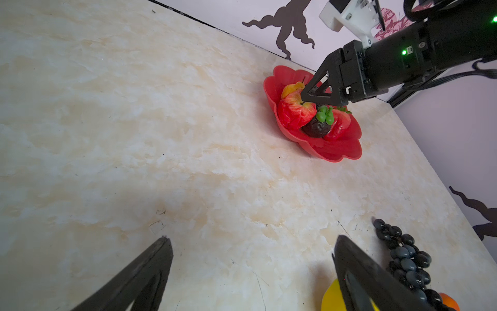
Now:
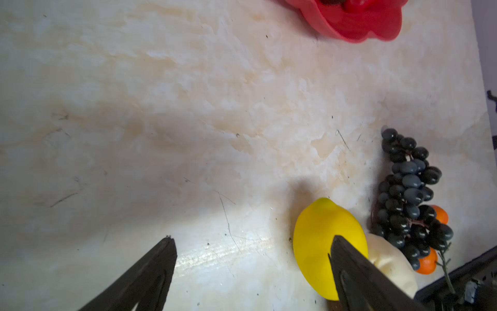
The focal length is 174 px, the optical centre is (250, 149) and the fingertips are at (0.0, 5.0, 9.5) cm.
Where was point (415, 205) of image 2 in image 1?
[420, 289]
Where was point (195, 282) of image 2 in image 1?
out of view
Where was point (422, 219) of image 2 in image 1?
[433, 306]
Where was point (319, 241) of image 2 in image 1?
out of view
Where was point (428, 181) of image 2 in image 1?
[422, 264]
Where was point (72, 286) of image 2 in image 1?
out of view
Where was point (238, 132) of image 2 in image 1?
[267, 223]
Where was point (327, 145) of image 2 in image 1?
[332, 233]
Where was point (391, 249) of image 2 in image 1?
out of view
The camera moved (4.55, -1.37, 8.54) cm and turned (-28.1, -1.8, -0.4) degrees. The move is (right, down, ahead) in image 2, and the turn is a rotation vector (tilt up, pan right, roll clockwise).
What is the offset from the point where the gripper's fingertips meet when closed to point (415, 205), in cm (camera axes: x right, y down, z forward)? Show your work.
In image 1: (420, 289)
Lens distortion: small, but non-square pixels can throw off triangulation
Estimated depth ≈ 21.9 cm
Right of the camera ≈ 20.8 cm
Down from the camera ≈ 6.7 cm
Offset = (right, down, depth) − fingertips = (20.8, 6.7, 21.9) − (0.0, 5.0, 9.5) = (20.8, 1.7, 12.4) cm
Between the fingers? no
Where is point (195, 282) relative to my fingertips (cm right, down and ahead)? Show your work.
In image 1: out of view, so can't triangulate
Estimated depth ≈ 15.7 cm
Right of the camera ≈ -5.0 cm
Down from the camera ≈ 11.3 cm
Offset = (right, down, depth) − fingertips = (-5.0, 11.3, 15.7) − (0.0, 5.0, 9.5) = (-5.0, 6.3, 6.2) cm
Between the fingers? no
